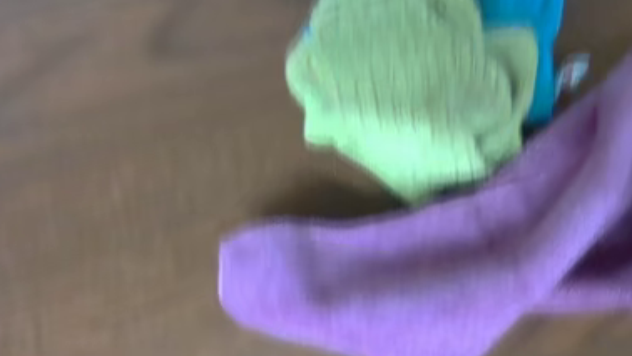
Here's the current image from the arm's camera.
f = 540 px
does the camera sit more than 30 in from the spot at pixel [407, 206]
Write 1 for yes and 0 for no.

0

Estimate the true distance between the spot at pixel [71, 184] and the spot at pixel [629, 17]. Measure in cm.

The spot at pixel [629, 17] lies at a distance from the spot at pixel [71, 184] of about 36.1 cm.

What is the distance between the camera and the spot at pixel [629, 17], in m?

The spot at pixel [629, 17] has a depth from the camera of 0.311 m.

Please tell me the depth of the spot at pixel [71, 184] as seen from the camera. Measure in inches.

The spot at pixel [71, 184] lies at roughly 14.4 in from the camera.

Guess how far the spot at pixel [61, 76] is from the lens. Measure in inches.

The distance from the camera to the spot at pixel [61, 76] is 15.3 in.

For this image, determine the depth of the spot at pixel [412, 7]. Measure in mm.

The distance between the lens and the spot at pixel [412, 7] is 240 mm.

